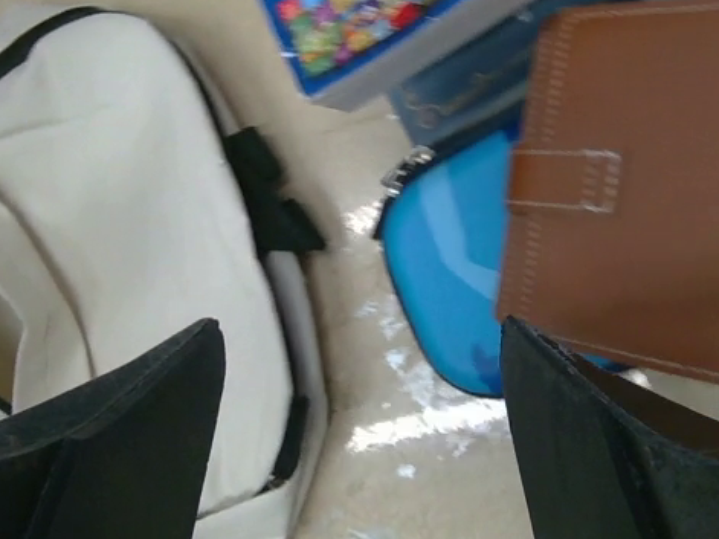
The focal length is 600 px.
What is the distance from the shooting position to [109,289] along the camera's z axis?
0.341 m

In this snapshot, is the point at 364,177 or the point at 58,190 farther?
the point at 58,190

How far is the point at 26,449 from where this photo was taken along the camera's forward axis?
0.228 ft

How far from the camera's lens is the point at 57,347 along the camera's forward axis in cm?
35.2

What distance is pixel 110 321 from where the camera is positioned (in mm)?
345

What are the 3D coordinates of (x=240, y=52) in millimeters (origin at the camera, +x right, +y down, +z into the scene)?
(-60, -110, 303)

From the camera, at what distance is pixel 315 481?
1.014 feet

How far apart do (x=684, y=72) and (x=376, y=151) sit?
0.137 m

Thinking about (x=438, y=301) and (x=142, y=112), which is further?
(x=142, y=112)

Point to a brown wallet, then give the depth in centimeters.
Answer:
[652, 183], 17.0 centimeters

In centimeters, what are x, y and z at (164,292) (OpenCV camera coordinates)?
(-10.2, 1.2, 31.5)

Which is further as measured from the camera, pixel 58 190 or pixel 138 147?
pixel 58 190

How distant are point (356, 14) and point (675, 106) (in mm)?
95

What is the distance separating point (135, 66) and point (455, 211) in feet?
0.581

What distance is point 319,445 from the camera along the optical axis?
0.982ft

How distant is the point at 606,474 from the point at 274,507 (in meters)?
0.246

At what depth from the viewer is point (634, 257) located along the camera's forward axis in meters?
0.173

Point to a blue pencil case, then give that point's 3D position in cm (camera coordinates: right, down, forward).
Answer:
(438, 290), at (3.0, 0.8, 22.5)

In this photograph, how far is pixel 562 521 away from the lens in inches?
4.06
